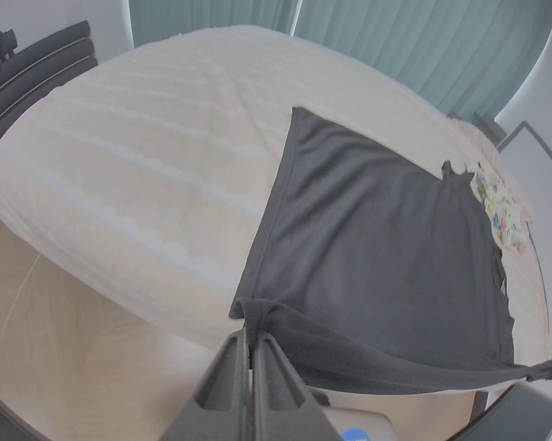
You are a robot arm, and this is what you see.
depth margin point column 331, row 119 over point column 331, row 302: 18.8 centimetres
closer to viewer point column 326, row 209 vs point column 333, row 69: point column 326, row 209
measured depth of point column 321, row 296: 17.0 centimetres
point column 281, row 120 z-depth: 30.6 centimetres
